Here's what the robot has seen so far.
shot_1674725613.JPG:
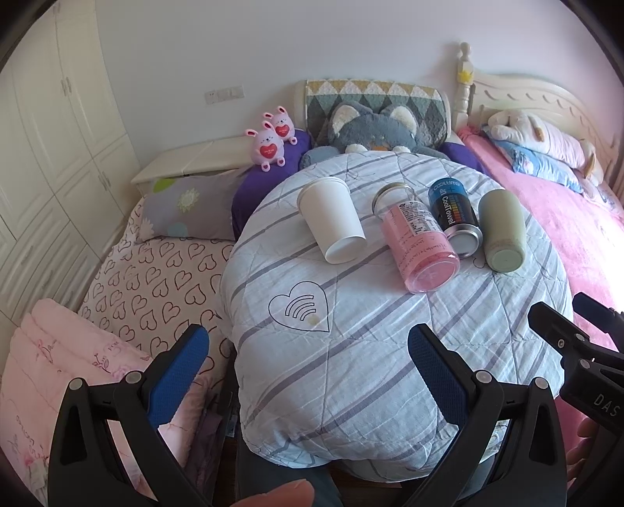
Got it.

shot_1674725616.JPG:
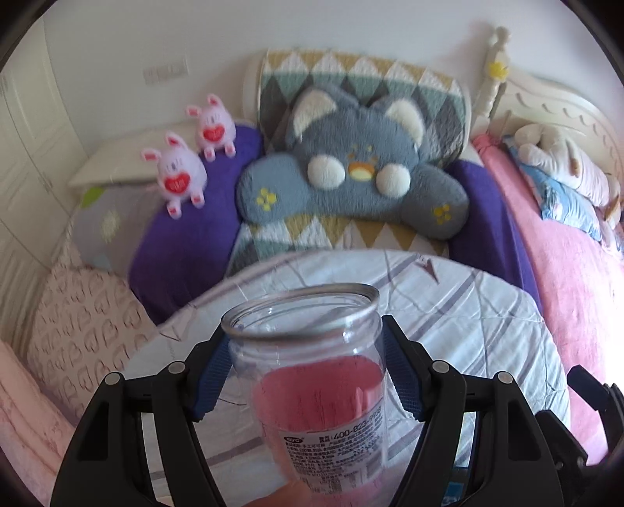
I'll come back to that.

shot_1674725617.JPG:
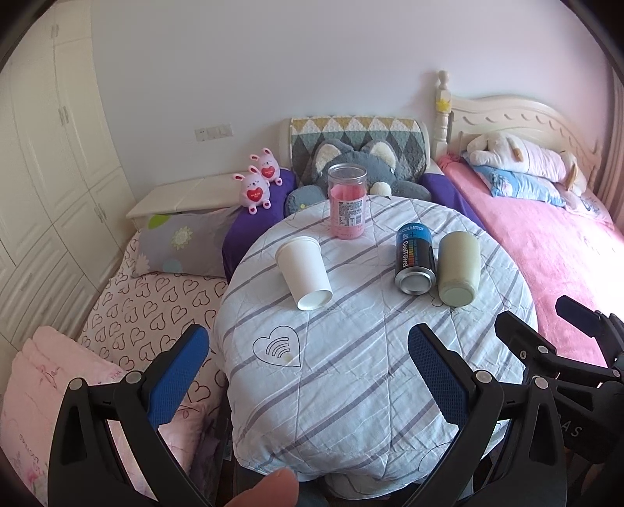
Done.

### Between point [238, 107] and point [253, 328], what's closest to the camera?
point [253, 328]

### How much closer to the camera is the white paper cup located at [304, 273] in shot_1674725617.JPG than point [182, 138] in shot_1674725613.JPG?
103.9 cm

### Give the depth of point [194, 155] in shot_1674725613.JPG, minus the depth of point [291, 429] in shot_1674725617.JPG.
103.4 cm

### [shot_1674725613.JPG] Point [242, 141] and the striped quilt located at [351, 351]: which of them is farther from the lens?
point [242, 141]

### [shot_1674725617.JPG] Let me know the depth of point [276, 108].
115.1 cm

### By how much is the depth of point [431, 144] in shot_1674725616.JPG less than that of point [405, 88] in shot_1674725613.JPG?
25.0 cm

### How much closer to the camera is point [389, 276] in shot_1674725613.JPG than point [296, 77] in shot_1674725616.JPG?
30.5 cm

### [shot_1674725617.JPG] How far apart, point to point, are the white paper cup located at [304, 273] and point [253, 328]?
10.9 cm

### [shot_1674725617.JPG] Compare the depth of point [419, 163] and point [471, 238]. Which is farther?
point [419, 163]

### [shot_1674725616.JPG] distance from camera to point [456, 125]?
57.9 cm

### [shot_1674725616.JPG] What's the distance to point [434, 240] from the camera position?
66.4 cm

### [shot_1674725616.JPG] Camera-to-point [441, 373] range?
6.8 cm

